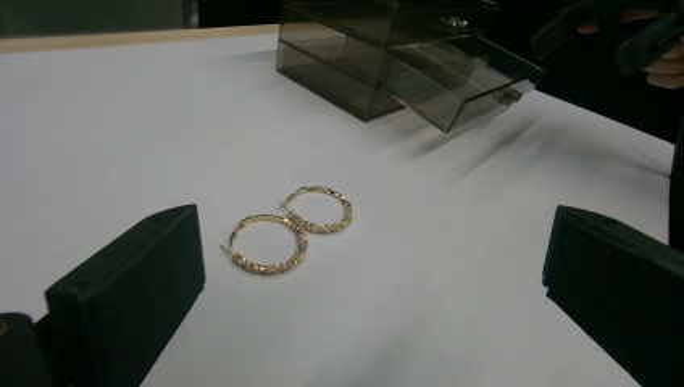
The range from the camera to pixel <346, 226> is 22 cm.
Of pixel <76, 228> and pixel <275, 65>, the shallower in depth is pixel <76, 228>.
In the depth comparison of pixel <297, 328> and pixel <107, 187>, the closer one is pixel <297, 328>.
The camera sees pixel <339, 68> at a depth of 33 cm.
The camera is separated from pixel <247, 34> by 46 cm.
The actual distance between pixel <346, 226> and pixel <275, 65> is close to 26 cm.
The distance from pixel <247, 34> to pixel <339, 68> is 20 cm.
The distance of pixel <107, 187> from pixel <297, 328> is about 14 cm.
